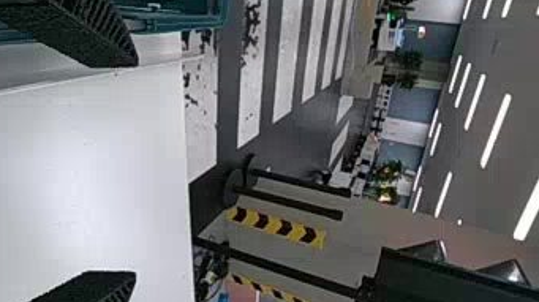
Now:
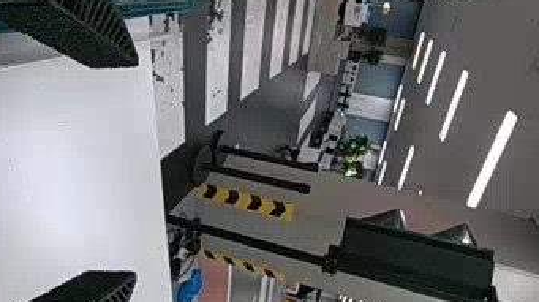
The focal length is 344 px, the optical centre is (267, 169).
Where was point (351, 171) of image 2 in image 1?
[384, 197]
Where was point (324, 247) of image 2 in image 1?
[357, 278]
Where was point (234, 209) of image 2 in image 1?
[263, 234]
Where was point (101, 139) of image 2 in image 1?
[128, 163]
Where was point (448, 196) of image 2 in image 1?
[491, 227]
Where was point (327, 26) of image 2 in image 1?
[361, 50]
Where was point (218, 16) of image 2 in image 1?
[253, 41]
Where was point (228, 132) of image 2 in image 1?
[259, 155]
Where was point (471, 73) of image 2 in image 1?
[514, 97]
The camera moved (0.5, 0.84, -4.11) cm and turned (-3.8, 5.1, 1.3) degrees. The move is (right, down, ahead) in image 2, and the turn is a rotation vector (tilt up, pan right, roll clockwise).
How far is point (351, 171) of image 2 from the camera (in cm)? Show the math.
In image 1: (384, 197)
Lens distortion: small
Corrected for the turn = (384, 197) rotated by (3.8, -5.1, -1.3) degrees = (351, 171)
Disparity in x = 351 - 351 = 0 px, too small to triangulate
Depth ≈ 1137.2 cm
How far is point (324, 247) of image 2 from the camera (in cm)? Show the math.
In image 1: (357, 278)
Lens distortion: small
Corrected for the turn = (357, 278) rotated by (3.8, -5.1, -1.3) degrees = (326, 250)
Disparity in y = 250 - 247 = 3 px, too small to triangulate
Depth ≈ 265.7 cm
